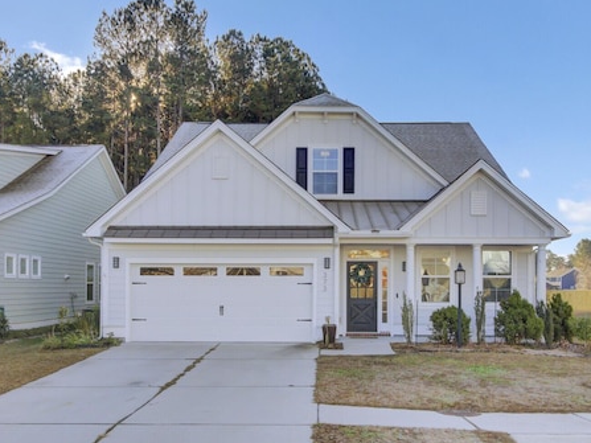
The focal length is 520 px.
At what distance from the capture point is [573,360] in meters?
10.4

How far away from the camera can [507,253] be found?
13.8 m

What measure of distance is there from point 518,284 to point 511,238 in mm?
1460

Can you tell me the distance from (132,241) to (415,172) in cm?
815

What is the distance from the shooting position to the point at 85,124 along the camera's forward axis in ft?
103

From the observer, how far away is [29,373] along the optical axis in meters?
9.26

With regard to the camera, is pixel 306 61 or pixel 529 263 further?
pixel 306 61

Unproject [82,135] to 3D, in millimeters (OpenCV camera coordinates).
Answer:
(-12834, -5175, 32099)

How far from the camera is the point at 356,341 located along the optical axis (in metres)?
12.7

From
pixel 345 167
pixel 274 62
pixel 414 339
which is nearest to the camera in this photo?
pixel 414 339

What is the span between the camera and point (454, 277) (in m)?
13.1

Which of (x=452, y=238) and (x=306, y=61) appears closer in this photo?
(x=452, y=238)

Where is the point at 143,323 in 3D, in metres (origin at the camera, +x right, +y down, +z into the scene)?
(-3.79, 2.55, 13.05)

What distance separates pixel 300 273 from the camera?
13.1 meters

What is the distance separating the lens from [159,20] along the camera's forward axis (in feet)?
104

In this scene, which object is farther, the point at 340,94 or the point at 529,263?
the point at 340,94

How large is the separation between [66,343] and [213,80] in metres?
23.3

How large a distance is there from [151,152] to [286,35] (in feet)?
35.7

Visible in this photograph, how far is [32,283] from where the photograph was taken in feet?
53.5

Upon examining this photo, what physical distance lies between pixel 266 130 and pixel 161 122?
19.0 m

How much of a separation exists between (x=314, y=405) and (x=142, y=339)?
24.5 ft

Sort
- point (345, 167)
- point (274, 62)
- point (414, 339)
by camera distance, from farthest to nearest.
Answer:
1. point (274, 62)
2. point (345, 167)
3. point (414, 339)

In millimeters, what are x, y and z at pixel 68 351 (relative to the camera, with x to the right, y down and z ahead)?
(-5078, 2905, 11717)
